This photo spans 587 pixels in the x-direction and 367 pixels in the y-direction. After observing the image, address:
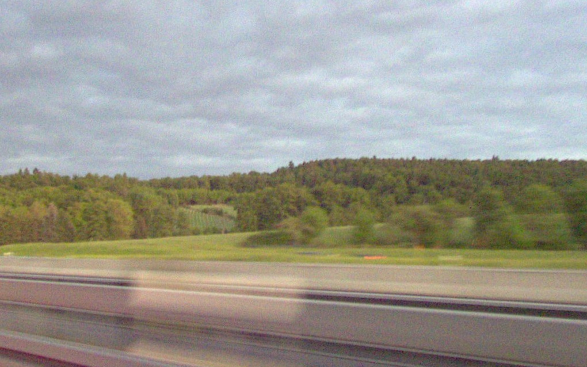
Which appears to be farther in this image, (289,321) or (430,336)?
(289,321)

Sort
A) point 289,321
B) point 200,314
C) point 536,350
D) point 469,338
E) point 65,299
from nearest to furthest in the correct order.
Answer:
1. point 536,350
2. point 469,338
3. point 289,321
4. point 200,314
5. point 65,299

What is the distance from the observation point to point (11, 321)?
11.8 metres

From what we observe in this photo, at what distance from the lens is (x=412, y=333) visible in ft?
35.6

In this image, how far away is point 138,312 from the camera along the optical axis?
13.8 m

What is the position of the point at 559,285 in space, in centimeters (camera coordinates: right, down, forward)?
(711, 273, 1676)

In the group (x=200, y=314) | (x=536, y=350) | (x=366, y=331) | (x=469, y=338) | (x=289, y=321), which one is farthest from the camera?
(x=200, y=314)

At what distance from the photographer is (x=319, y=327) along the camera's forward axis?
11.5 meters

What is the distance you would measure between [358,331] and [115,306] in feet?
23.9

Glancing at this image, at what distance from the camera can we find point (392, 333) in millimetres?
10894

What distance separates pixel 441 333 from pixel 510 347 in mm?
1317

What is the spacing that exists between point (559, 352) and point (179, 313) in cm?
795

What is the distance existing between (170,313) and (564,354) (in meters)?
8.22

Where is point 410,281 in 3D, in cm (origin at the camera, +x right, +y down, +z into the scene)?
(365, 305, 1891)

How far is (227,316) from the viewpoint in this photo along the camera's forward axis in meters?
13.1

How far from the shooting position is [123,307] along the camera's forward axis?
1473 centimetres

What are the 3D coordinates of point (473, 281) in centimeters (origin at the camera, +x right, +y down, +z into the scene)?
(524, 286, 1790)

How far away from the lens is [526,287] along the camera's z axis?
1711cm

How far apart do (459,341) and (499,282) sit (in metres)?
8.03

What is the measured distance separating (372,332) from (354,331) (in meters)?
0.33

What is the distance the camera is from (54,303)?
51.7 feet

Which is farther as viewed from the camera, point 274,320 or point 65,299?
point 65,299
